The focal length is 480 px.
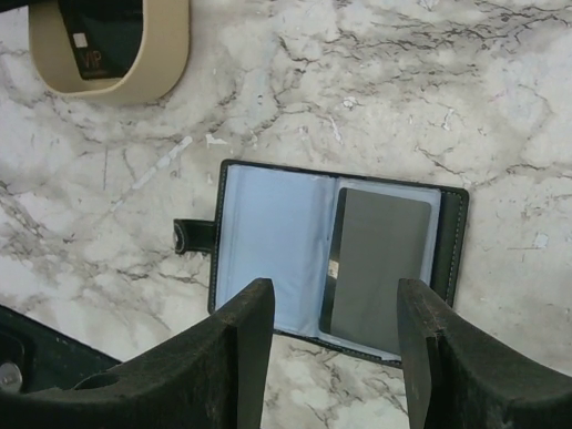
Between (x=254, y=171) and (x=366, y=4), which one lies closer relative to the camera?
(x=366, y=4)

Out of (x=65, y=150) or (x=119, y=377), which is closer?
(x=119, y=377)

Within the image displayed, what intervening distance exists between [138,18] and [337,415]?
277mm

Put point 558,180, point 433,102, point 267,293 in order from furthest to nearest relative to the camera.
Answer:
point 433,102 → point 558,180 → point 267,293

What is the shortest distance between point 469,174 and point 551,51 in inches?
2.83

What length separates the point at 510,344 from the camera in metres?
0.23

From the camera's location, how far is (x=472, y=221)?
0.24 m

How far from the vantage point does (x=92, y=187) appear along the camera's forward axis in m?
0.39

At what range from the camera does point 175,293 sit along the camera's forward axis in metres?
0.35

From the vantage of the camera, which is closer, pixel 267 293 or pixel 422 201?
pixel 267 293

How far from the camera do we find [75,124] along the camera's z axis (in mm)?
391

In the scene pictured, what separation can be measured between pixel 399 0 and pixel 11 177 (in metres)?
0.34

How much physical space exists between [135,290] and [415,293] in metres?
0.28

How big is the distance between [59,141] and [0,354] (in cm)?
18.8

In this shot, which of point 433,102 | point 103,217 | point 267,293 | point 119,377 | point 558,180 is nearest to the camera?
point 119,377

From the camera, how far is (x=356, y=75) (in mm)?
275

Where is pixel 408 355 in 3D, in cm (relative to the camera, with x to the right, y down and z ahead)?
(3.2, 3.7, 12.1)

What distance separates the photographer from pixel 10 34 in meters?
0.43

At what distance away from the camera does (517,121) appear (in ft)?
0.76

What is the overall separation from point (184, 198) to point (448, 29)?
0.20 metres

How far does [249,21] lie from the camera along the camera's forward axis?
31.0 cm

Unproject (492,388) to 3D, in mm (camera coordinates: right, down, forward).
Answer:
(27, 23, 60)

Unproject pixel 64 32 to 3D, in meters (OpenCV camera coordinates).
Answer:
(-0.150, -0.125, 0.360)
